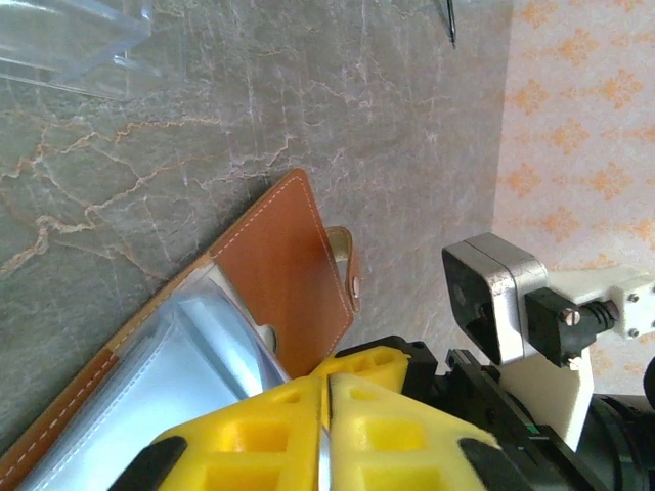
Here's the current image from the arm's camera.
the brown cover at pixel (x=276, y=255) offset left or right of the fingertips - Left: 22 mm.
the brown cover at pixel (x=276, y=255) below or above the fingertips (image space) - Above.
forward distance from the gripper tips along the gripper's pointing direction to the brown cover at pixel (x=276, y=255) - 83 mm.
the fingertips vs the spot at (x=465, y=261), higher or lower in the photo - Lower.
